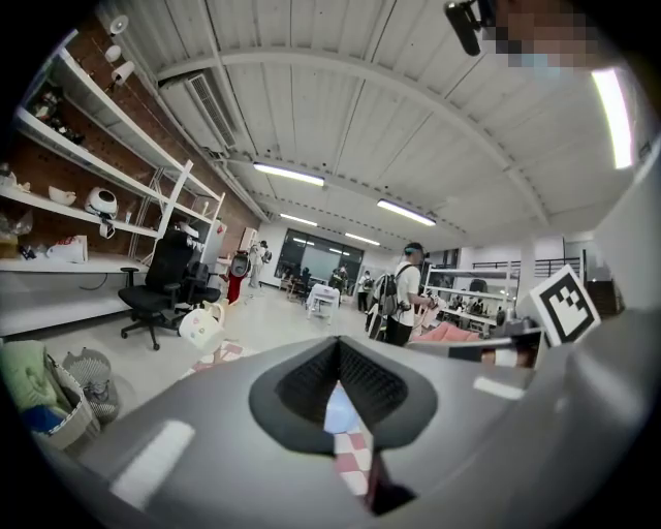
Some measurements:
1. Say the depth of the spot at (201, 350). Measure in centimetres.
I'd say 28.4 cm.
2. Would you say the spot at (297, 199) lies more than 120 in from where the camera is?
Yes
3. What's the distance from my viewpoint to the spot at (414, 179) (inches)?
The depth is 83.7 in.
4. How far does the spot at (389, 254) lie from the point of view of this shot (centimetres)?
Depth: 514.2 cm.
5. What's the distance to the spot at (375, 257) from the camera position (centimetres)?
516.3 cm.
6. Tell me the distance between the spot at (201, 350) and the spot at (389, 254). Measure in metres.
Approximately 5.377 m.
